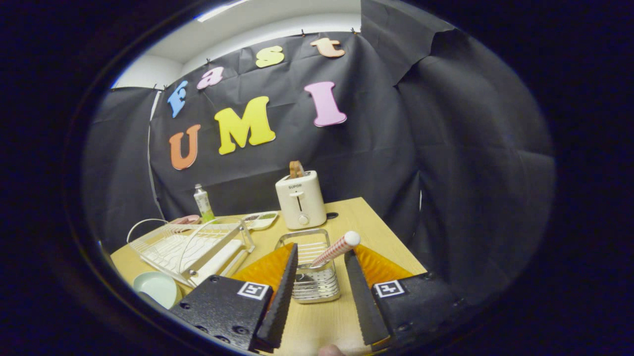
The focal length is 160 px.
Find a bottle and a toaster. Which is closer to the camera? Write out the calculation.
Bottle: at (203, 202), depth ≈ 52.2 cm
Toaster: at (300, 200), depth ≈ 42.3 cm
Depths: 42.3 < 52.2
Closer: toaster
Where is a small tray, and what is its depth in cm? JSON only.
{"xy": [260, 220], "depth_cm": 54.0}
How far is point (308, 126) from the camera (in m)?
0.725
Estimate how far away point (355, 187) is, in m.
0.766
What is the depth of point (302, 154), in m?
0.742
